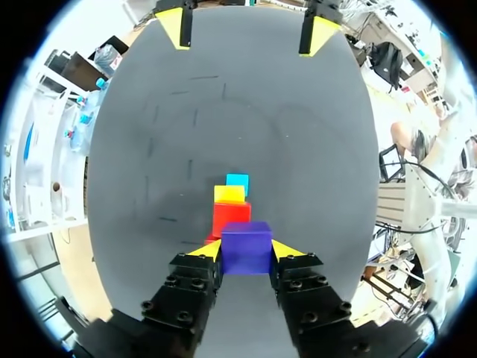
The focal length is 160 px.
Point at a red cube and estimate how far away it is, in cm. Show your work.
Position in the image: (229, 212)
Endpoints: (213, 220), (250, 220)
Span in pixels = 250 - 213 = 37 px
True span ≈ 3.1 cm
Depth = focal length * true span / span in pixels = 160 * 3.1 / 37 = 13.4 cm
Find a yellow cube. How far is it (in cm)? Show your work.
Position in the image: (224, 193)
Endpoints: (214, 193), (244, 194)
Span in pixels = sqrt((244 - 214)^2 + (194 - 193)^2) = 30 px
True span ≈ 3.1 cm
Depth = focal length * true span / span in pixels = 160 * 3.1 / 30 = 16.5 cm
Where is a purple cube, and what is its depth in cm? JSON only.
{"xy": [246, 245], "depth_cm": 9.1}
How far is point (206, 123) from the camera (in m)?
0.246
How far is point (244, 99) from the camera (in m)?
0.249
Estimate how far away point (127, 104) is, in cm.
24.3
